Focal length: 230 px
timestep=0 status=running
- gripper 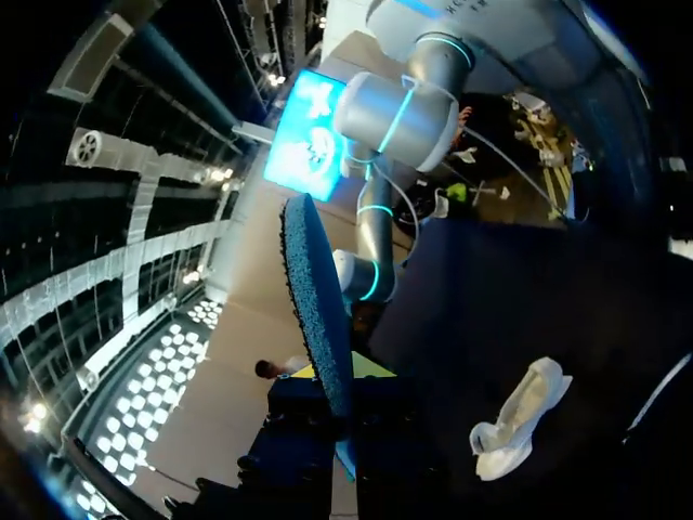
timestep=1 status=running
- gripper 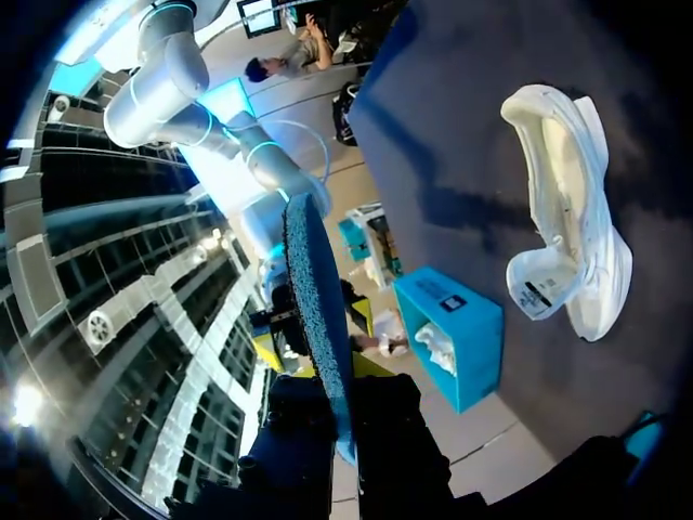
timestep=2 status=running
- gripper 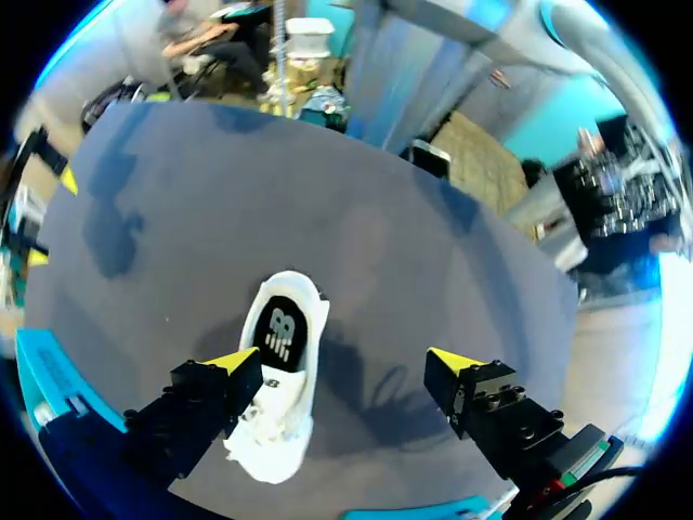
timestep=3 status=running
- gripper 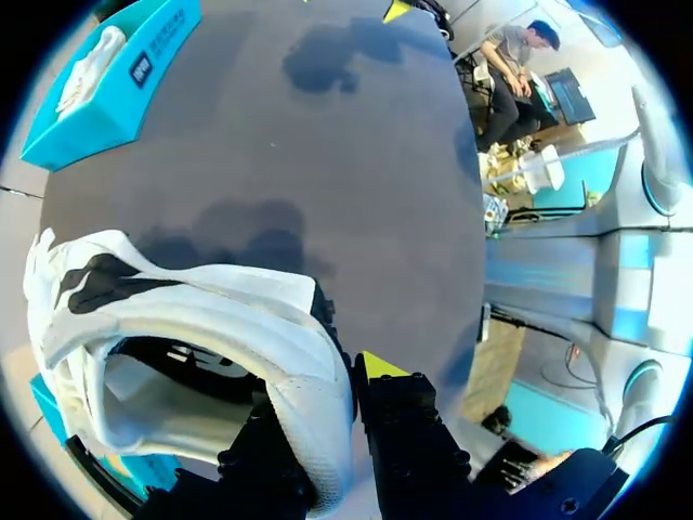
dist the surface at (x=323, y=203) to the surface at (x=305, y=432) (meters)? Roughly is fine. 0.3
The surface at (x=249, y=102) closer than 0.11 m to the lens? no
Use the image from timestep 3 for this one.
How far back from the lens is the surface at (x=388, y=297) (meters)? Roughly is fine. 0.3
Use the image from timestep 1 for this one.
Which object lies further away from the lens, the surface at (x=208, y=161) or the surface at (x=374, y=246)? surface at (x=374, y=246)
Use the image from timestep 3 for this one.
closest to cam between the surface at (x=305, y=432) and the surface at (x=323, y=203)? surface at (x=305, y=432)
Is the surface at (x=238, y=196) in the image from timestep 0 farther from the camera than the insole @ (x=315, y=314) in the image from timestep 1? yes
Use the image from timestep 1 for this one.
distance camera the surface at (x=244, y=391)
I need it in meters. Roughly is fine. 4.8
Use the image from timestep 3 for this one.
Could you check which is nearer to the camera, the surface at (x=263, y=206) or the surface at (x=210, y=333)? surface at (x=210, y=333)
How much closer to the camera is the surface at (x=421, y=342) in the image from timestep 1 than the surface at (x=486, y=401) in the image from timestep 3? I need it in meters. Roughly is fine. 0.8
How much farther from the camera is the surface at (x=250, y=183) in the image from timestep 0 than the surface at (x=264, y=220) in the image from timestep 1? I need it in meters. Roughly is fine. 5.6
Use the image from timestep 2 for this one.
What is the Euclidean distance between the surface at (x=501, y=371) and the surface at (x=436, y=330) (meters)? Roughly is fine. 0.3
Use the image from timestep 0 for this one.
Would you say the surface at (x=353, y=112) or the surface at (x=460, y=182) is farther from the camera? surface at (x=460, y=182)
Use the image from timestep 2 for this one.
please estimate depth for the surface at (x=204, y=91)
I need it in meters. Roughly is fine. 1.1
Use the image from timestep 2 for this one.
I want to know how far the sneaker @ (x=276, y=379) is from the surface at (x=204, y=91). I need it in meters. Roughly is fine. 2.0
